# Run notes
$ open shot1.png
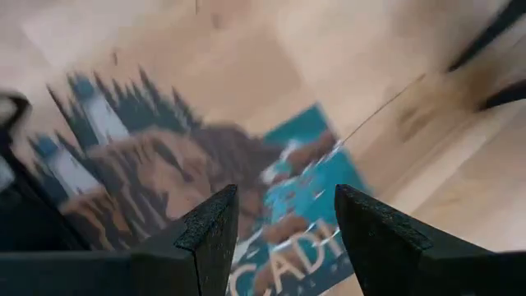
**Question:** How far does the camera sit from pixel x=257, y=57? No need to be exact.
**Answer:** about 20 centimetres

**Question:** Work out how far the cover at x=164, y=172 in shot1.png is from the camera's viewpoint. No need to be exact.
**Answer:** about 20 centimetres

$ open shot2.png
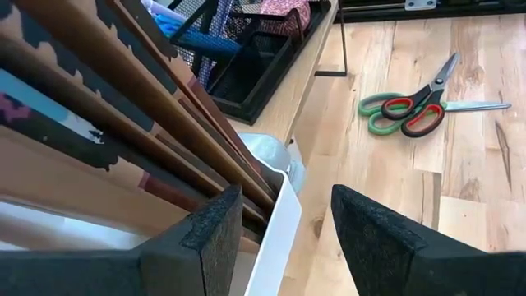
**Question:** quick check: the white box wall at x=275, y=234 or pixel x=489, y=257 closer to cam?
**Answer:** pixel x=489, y=257

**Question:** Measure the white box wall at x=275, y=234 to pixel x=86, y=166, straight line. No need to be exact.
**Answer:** about 13 centimetres

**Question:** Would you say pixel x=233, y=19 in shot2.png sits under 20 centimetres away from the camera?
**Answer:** no

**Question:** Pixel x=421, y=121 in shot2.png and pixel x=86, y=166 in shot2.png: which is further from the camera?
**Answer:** pixel x=421, y=121 in shot2.png

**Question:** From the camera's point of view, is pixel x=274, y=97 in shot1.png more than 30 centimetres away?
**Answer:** no

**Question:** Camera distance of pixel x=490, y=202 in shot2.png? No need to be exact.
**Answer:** about 31 centimetres

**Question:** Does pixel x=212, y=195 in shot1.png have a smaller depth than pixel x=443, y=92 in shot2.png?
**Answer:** yes

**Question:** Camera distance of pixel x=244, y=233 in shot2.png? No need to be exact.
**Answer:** about 14 centimetres

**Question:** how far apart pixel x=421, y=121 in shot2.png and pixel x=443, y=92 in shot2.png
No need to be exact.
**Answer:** about 8 centimetres

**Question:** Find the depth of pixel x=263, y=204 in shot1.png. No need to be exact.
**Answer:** about 20 centimetres

